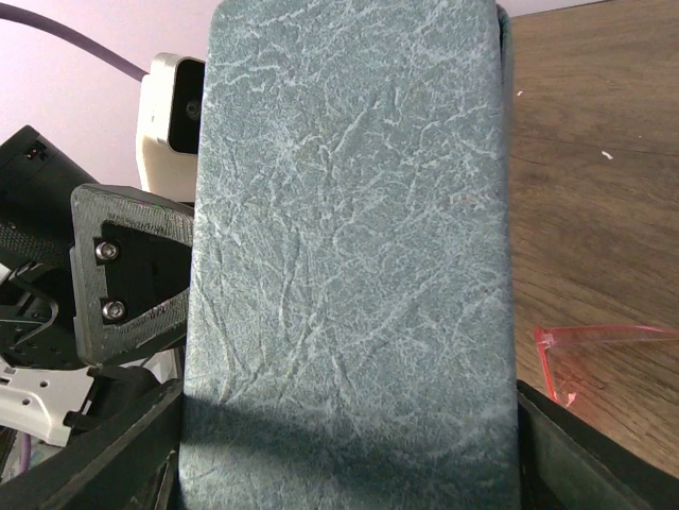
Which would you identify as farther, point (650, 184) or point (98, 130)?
point (98, 130)

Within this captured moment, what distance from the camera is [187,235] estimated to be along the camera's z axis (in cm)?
13.3

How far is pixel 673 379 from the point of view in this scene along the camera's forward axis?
246 mm

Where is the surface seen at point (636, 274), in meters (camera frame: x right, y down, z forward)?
(0.216, 0.014, 0.296)

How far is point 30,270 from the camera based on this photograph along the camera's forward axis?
0.772ft

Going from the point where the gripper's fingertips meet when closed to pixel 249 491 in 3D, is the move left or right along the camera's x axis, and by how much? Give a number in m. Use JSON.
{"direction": "left", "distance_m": 0.018}

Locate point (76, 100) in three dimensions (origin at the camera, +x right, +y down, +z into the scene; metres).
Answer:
(-0.362, -0.215, 0.569)

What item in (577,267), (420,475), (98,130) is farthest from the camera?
(98,130)

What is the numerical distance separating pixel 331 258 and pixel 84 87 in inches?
25.17

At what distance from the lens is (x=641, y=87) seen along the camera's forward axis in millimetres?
400

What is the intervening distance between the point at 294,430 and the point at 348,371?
0.59 inches

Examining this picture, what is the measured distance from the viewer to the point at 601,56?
1.526 feet

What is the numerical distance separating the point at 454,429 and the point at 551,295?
0.296 meters

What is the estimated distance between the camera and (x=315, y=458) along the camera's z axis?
0.076 metres

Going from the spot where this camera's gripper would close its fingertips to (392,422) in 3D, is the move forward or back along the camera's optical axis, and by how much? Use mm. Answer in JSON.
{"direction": "back", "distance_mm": 20}

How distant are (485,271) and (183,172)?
0.162 m

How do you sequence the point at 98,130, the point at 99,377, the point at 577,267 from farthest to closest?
the point at 98,130 > the point at 99,377 > the point at 577,267

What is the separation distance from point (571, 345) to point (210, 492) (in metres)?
0.291

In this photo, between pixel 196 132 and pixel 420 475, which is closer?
pixel 420 475

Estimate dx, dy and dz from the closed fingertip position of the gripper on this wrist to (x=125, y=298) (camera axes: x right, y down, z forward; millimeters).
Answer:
(-78, -19, 54)

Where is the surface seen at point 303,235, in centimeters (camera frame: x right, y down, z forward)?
(-0.7, -0.4, 8.3)

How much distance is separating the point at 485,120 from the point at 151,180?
6.49 inches

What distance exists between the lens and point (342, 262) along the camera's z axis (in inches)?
3.18

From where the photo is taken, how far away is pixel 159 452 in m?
0.077

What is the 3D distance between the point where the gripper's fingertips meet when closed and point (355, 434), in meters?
0.019

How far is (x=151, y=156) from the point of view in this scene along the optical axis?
0.191m

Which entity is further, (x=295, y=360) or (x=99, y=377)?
(x=99, y=377)
